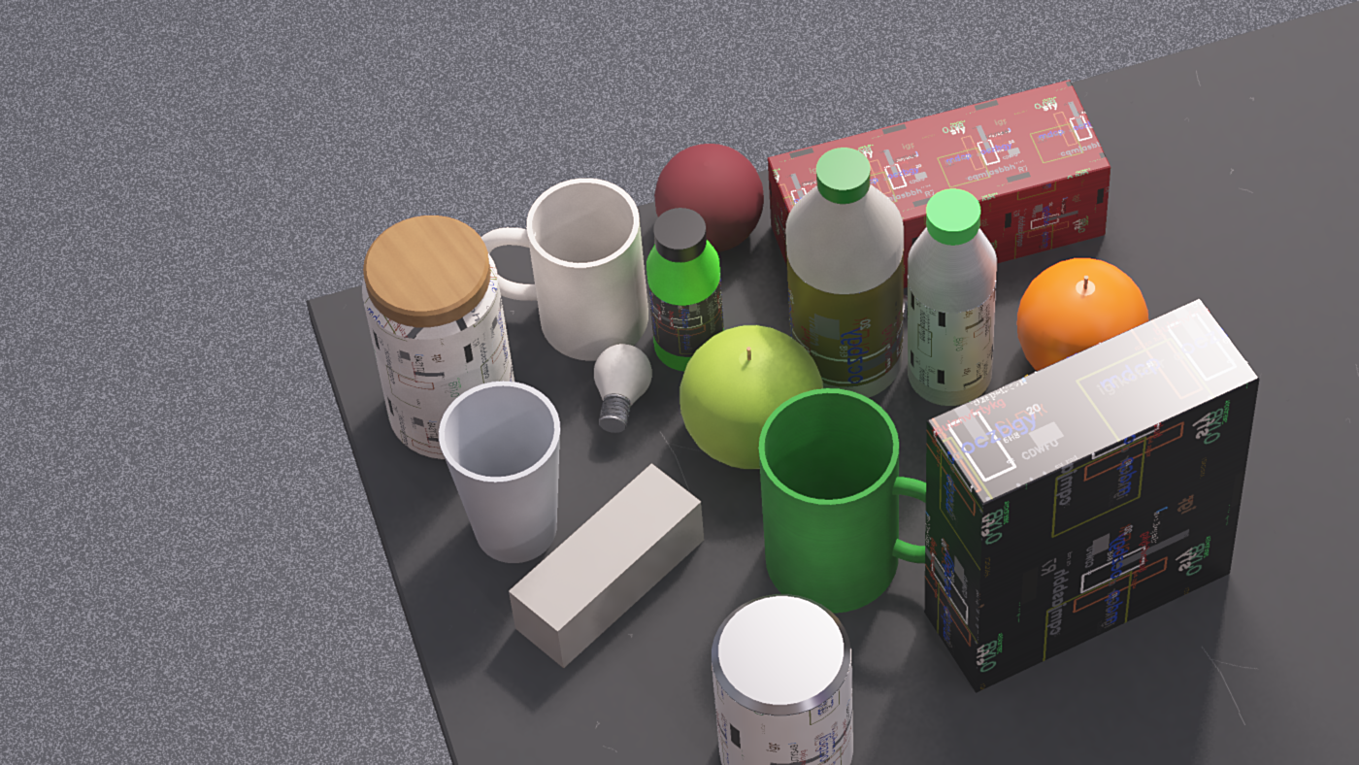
Could you tell me the width of the cup at pixel (505, 447)? Round it.
Answer: 6 centimeters
How far into the scene is the cup at pixel (505, 447), counting from the camera? Round it.
Answer: 194 centimeters
camera to the mug at pixel (574, 287) distance pls
Round it.
Answer: 197 centimeters
What depth does the camera see the ball at pixel (713, 191) at? Round it.
Answer: 202 centimeters
